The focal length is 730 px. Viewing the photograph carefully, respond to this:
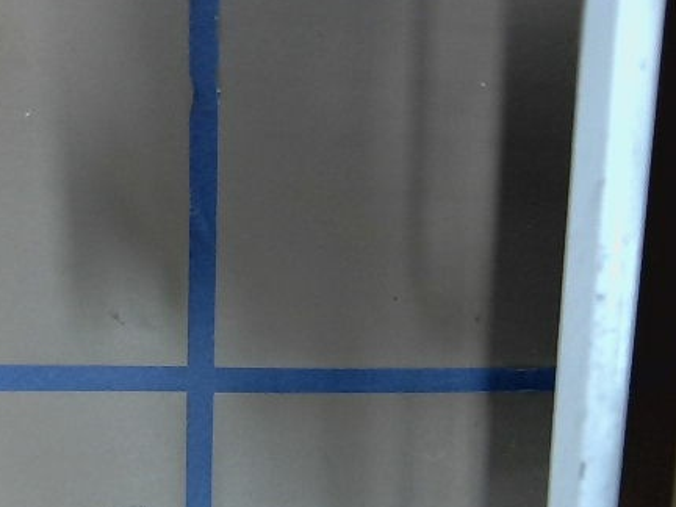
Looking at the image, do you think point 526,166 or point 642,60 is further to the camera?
point 526,166

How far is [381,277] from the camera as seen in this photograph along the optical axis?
27.7 cm

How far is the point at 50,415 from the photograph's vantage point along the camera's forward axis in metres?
0.257

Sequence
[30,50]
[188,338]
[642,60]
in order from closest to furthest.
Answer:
1. [642,60]
2. [30,50]
3. [188,338]

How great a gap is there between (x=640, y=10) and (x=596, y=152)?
2.5cm

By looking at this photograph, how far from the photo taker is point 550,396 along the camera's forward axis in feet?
0.971

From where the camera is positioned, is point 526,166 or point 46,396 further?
point 526,166

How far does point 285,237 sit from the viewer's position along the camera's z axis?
267 mm

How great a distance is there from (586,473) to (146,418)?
0.176 meters

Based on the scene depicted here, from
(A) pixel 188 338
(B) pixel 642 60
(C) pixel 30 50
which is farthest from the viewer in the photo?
(A) pixel 188 338

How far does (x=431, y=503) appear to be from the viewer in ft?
0.955

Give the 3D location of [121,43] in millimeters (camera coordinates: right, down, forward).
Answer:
(-74, -72, 247)

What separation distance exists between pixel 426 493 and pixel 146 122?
0.588ft

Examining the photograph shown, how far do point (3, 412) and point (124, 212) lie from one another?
0.085 m

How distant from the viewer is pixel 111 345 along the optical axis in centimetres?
25.9

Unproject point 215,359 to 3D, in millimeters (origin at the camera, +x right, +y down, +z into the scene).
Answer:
(-46, 39, 267)

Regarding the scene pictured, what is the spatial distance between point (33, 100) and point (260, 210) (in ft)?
0.281

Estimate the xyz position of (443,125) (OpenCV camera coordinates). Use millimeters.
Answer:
(39, -47, 275)

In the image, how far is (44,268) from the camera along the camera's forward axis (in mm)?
251

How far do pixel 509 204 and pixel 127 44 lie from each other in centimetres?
15.1

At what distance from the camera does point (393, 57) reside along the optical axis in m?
0.268

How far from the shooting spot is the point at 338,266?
273mm
